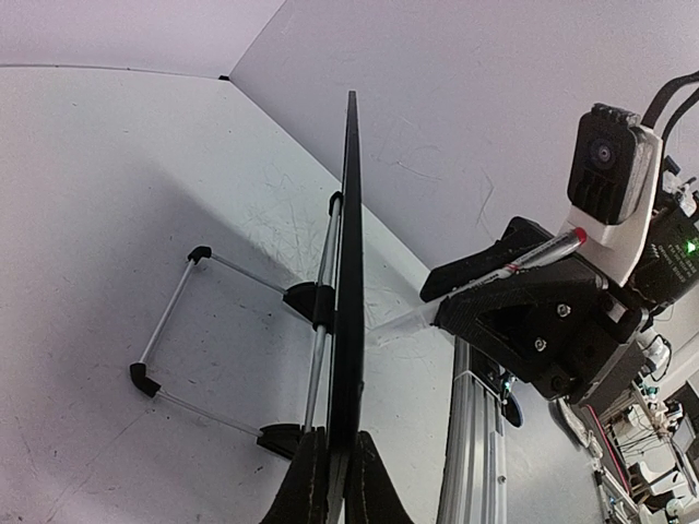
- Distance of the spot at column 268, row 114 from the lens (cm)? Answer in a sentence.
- The spot at column 268, row 114 sits 80 centimeters from the camera.
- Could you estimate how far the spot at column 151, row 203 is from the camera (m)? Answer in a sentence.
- Relative to the camera, the spot at column 151, row 203 sits at a depth of 0.34 meters.
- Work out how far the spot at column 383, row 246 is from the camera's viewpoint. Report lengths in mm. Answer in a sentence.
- Along the camera's viewing axis, the spot at column 383, row 246 is 684 millimeters out.
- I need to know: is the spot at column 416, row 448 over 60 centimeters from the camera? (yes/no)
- No.
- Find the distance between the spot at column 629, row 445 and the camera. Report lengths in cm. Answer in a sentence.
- Along the camera's viewing axis, the spot at column 629, row 445 is 221 centimeters out.
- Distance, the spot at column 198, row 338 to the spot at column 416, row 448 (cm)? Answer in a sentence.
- A straight line from the spot at column 198, row 338 to the spot at column 416, row 448 would be 25 centimeters long.
